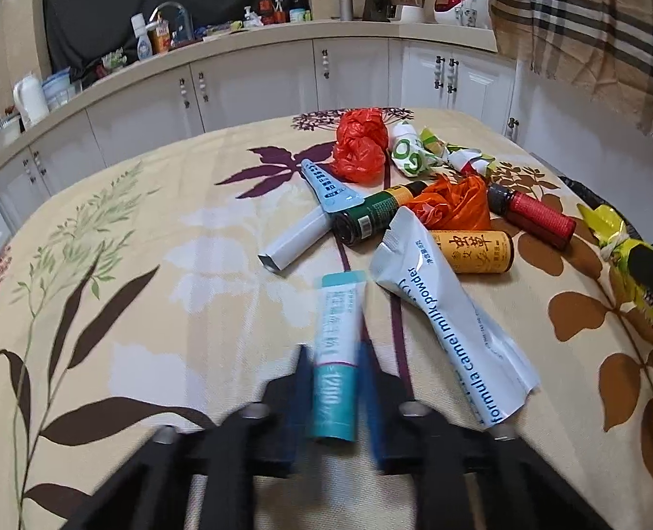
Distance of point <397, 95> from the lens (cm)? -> ~106.2 cm
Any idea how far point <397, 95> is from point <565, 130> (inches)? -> ~30.6 in
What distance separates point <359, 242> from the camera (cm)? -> ~18.1 cm
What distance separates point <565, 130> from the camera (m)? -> ~0.436 m
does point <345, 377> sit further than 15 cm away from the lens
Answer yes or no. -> no
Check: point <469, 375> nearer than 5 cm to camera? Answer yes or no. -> no
